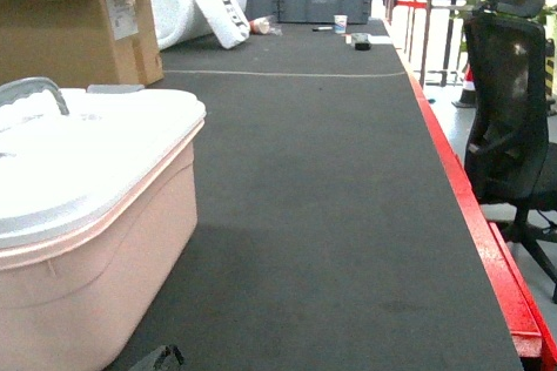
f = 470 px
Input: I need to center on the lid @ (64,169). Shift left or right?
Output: left
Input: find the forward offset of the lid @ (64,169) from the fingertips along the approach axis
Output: 238 millimetres
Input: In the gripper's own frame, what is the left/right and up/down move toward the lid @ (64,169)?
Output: left: 196 millimetres, down: 45 millimetres
